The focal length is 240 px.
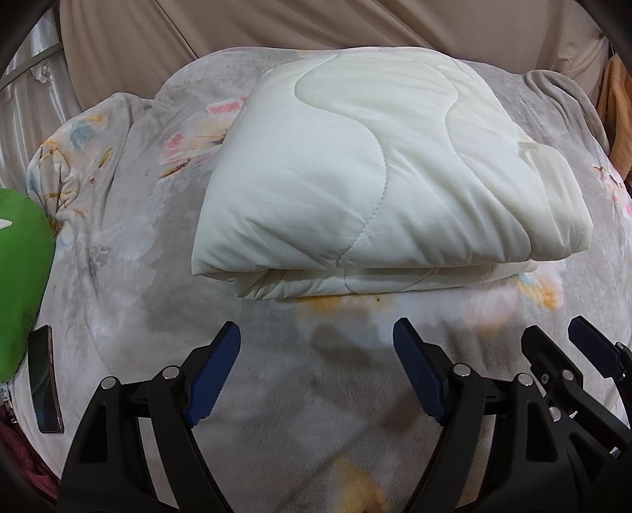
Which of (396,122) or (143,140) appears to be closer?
(396,122)

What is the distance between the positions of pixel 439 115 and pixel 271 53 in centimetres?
52.5

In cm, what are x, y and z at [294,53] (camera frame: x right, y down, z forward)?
(-4.5, -47.3, 41.4)

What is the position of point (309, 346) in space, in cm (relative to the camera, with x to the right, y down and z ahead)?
(-0.3, 6.1, 16.2)

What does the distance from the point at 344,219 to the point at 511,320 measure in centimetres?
17.1

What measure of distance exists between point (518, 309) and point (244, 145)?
23.9 centimetres

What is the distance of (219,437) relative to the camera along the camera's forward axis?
0.421ft

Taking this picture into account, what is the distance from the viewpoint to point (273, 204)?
0.339 ft

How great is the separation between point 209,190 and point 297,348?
0.118 m

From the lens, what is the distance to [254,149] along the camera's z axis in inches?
4.46

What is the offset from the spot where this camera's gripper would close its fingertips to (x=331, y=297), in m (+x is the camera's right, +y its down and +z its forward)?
(0.014, -0.006, 0.048)

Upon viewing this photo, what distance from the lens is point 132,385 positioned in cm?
6.3

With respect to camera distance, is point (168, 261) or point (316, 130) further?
point (168, 261)

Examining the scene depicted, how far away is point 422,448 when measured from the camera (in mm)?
113

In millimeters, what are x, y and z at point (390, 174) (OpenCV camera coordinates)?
(32, -35, 95)

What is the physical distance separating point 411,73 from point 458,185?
0.323 ft

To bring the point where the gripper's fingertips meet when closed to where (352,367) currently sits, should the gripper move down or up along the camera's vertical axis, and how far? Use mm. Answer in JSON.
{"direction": "down", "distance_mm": 39}

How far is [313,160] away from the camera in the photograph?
0.101 m

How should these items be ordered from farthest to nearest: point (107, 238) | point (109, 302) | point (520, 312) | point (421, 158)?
point (107, 238) > point (109, 302) > point (520, 312) > point (421, 158)

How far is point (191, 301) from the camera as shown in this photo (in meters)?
0.187

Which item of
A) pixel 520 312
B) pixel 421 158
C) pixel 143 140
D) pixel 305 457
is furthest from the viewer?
pixel 143 140

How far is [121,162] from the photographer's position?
1.099ft

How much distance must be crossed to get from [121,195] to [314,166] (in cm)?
36.2

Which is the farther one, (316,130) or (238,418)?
(238,418)

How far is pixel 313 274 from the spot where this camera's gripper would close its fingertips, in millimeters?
29

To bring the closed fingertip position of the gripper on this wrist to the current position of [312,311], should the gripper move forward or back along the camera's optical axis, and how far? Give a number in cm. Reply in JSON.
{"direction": "forward", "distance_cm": 4.4}

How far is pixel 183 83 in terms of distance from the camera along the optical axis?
1.246ft
